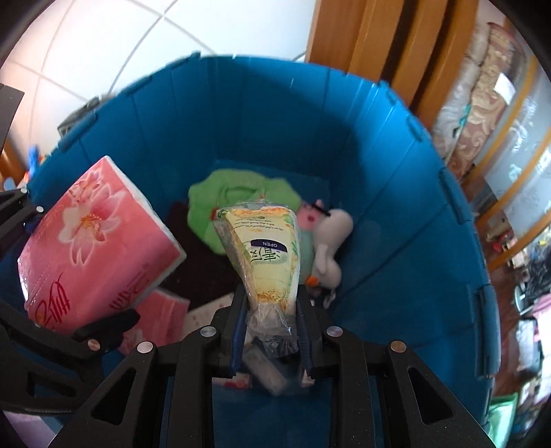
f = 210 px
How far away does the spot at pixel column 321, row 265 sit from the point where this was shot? 30.6 centimeters
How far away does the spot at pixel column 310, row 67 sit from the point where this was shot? 29.7 centimeters
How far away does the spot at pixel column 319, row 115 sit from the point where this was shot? 37.3 centimeters
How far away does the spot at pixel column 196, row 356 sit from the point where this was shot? 6.2 centimeters
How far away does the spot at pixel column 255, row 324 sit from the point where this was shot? 11.0 centimeters
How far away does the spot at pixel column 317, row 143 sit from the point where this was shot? 42.4 centimeters
